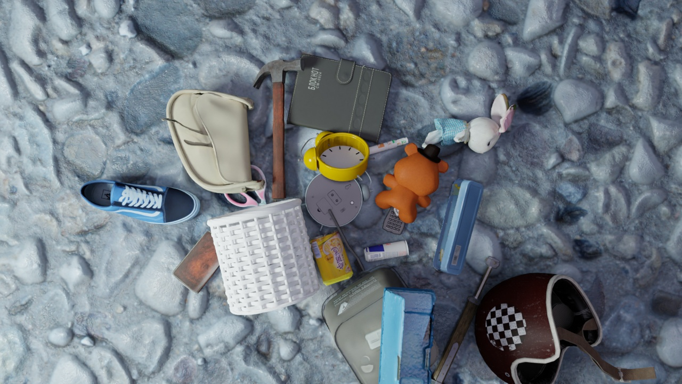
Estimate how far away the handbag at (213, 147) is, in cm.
102.0
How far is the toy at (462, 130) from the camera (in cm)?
105.1
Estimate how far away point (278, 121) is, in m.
1.048
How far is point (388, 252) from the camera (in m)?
1.047
